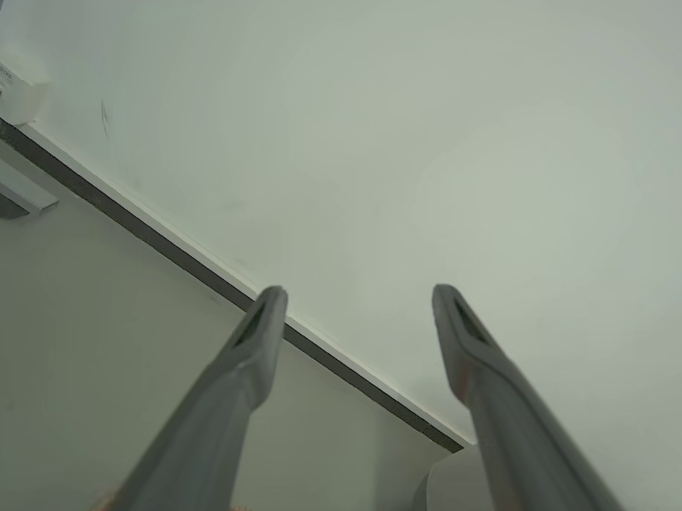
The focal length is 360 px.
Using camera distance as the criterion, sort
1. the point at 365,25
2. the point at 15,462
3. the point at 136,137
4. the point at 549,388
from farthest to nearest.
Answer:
the point at 549,388 > the point at 136,137 > the point at 365,25 > the point at 15,462

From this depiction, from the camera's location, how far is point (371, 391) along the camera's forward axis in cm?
87.3

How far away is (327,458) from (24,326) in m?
0.545

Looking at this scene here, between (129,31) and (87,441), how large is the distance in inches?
23.54

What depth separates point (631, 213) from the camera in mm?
613

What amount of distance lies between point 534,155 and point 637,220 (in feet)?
0.764

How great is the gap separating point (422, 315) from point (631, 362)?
1.605 ft

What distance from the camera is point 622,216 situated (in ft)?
2.024

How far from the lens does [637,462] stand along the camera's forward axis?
0.920m

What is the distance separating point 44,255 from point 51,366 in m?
0.196

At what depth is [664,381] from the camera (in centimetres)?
77.9

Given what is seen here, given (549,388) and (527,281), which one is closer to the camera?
(527,281)

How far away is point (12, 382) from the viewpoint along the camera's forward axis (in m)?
0.441

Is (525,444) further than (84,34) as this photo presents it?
No

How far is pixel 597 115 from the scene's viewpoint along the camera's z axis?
0.549 meters

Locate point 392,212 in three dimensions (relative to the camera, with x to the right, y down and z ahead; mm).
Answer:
(95, -77, 661)

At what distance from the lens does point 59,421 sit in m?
0.448

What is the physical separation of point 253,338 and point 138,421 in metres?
0.549

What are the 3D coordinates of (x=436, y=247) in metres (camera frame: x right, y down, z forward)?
(0.183, -0.015, 0.683)

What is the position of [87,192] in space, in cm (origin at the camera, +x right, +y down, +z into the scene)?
(-48.0, -11.9, 69.0)

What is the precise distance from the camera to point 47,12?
55.9cm

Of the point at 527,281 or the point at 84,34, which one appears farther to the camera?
the point at 527,281

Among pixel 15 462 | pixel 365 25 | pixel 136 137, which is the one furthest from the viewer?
pixel 136 137
